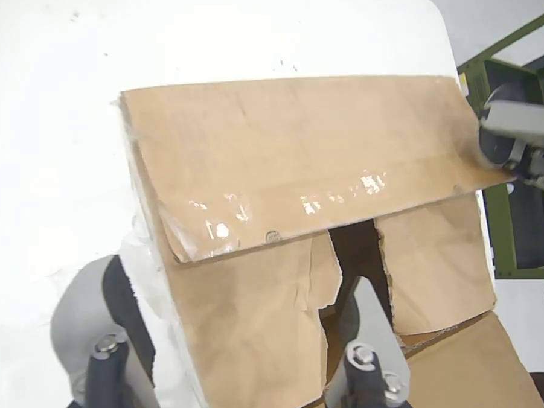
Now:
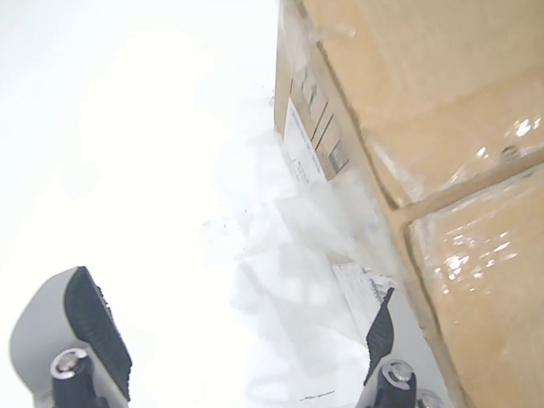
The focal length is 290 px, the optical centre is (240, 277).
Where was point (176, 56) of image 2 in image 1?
[51, 113]
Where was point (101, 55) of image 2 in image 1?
out of view
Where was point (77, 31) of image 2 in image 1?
out of view
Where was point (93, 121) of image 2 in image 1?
out of view
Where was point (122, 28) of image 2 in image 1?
out of view
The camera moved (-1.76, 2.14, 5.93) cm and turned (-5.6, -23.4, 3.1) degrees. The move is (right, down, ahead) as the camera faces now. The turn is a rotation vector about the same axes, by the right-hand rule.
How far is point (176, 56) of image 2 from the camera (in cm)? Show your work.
Match in image 1: (51, 113)
Lens distortion: too large to triangulate
Depth by eye ≈ 27.8 cm
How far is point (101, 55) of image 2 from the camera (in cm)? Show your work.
Match in image 1: out of view, so can't triangulate
Depth by eye ≈ 28.3 cm
